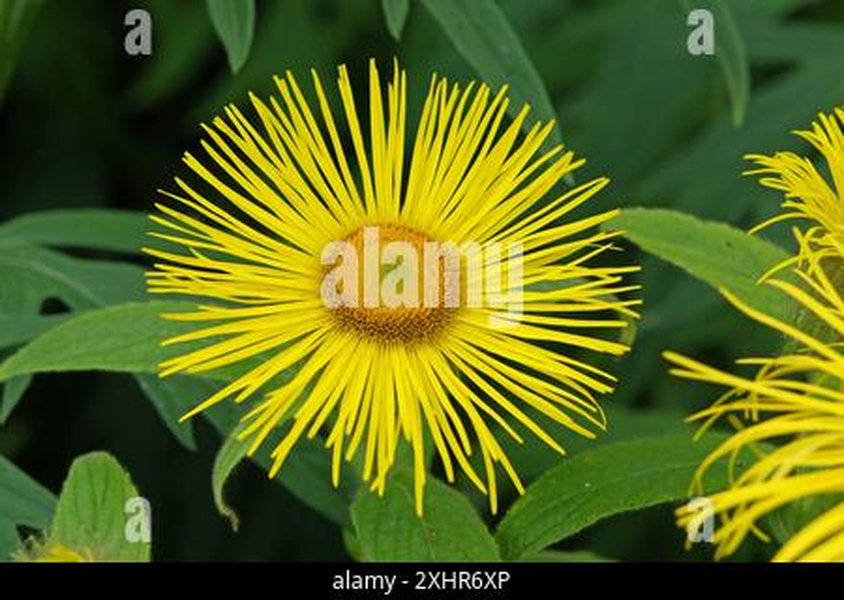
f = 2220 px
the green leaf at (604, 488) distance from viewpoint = 0.364 metres
